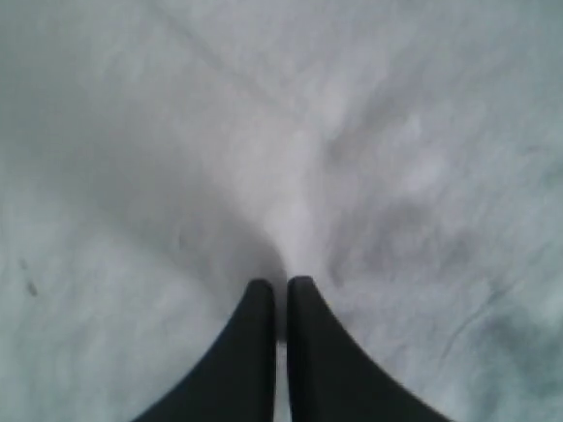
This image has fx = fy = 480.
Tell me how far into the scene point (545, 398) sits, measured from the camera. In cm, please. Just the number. 12
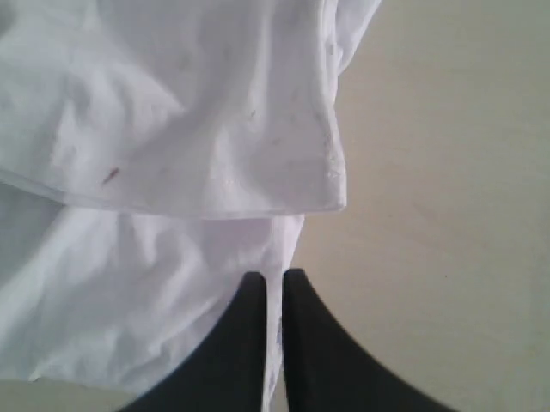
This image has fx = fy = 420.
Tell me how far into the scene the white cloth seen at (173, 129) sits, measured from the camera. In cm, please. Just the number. 21
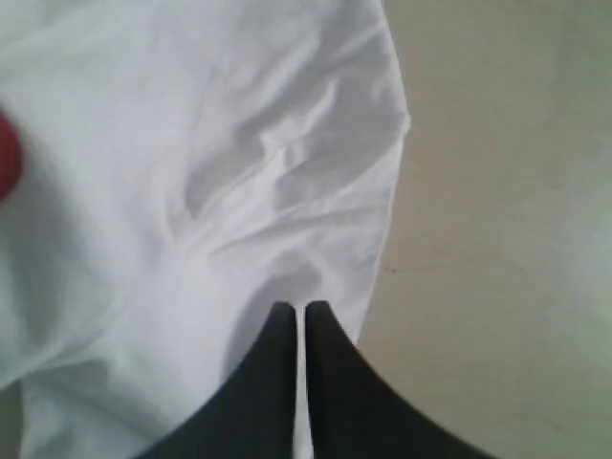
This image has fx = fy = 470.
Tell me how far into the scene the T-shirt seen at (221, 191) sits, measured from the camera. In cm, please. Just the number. 20
